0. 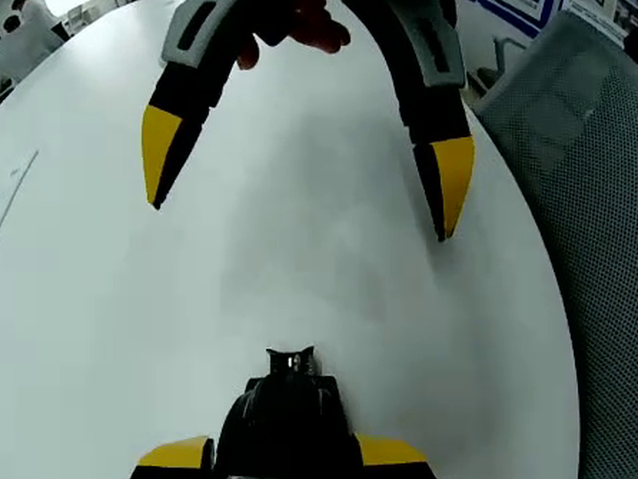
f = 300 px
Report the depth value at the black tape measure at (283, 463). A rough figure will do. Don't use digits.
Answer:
Seven centimetres
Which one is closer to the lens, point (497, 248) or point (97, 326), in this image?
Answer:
Point (97, 326)
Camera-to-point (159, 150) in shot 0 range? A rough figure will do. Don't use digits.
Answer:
Twelve centimetres
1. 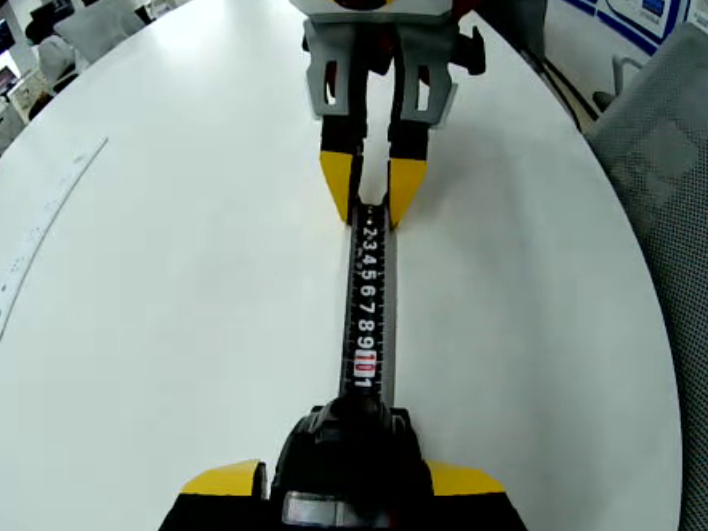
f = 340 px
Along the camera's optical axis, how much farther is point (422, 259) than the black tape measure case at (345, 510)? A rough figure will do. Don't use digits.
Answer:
Fourteen centimetres
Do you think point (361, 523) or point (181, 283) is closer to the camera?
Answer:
Point (361, 523)
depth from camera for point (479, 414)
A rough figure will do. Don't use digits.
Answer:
Fifteen centimetres
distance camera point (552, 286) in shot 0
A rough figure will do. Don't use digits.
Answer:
Eighteen centimetres
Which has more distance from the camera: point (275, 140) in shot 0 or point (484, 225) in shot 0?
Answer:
Point (275, 140) in shot 0
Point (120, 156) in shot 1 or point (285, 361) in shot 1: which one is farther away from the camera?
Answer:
Point (120, 156) in shot 1
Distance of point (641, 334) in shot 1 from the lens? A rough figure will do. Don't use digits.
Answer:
Sixteen centimetres
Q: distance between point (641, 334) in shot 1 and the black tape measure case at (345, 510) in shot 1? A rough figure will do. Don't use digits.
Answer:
Twenty-one centimetres
